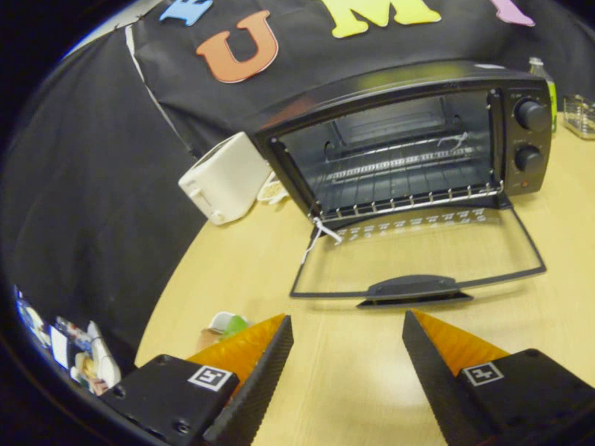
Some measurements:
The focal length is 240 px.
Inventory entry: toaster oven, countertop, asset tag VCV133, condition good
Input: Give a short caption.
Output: Gripper facing an open toaster oven
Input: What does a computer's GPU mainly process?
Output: Graphics
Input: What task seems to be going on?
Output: Using a toaster oven
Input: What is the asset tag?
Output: VCV133
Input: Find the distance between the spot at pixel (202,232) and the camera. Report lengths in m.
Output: 0.625m
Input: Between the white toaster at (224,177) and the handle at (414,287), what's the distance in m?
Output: 0.430m
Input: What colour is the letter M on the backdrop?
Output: Yellow
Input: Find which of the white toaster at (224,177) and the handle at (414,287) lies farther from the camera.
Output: the white toaster
